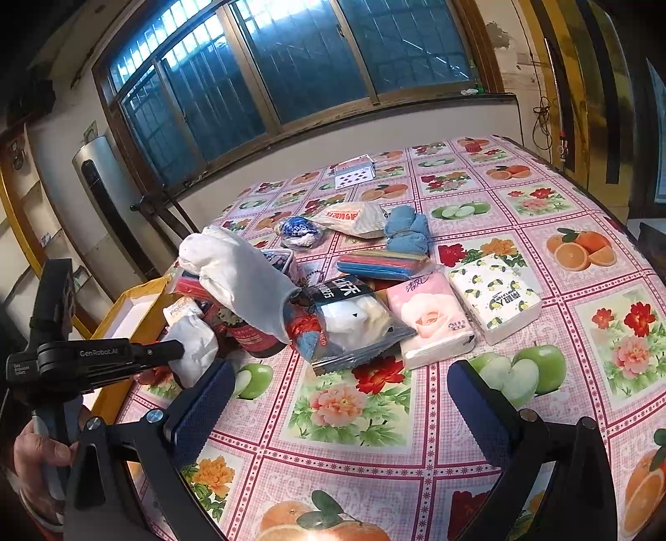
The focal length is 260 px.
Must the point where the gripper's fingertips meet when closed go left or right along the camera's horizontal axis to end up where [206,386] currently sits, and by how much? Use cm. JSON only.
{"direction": "left", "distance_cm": 5.2}

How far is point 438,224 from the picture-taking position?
0.314 metres

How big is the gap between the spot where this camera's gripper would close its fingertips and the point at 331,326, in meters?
0.045

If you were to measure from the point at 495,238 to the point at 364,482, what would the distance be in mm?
275

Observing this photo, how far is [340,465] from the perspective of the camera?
0.465 feet

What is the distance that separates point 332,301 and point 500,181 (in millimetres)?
372

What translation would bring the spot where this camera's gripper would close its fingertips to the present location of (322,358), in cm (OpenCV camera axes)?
(-1.3, 1.2, 4.0)

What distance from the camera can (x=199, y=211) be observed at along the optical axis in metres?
1.724

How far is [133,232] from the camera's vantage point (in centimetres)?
148.5

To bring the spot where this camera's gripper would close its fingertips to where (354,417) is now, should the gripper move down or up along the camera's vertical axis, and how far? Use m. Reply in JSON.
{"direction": "down", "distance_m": 0.058}

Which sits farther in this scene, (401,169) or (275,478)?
(401,169)

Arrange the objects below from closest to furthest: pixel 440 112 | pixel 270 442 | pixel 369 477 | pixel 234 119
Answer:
pixel 369 477, pixel 270 442, pixel 440 112, pixel 234 119

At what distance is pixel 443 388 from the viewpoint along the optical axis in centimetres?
16.3

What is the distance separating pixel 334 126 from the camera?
1.213m

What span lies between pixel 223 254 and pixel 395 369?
16.2 centimetres

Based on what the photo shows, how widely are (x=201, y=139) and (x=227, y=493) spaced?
6.926 feet

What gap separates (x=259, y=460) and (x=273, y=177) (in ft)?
5.208

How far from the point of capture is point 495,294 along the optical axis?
173 mm

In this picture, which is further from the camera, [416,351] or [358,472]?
[416,351]

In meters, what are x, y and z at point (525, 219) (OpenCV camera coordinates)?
(0.236, -0.086, 0.256)

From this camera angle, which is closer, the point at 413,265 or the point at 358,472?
the point at 358,472

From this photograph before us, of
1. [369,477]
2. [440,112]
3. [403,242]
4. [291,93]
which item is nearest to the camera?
[369,477]

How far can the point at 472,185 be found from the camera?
0.366 metres

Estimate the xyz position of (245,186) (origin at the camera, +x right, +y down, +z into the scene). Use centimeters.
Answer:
(-62.8, -66.9, 154.1)

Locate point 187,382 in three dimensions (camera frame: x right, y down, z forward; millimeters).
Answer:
(-148, 93, 204)

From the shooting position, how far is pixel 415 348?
171 mm

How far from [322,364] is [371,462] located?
0.076 meters
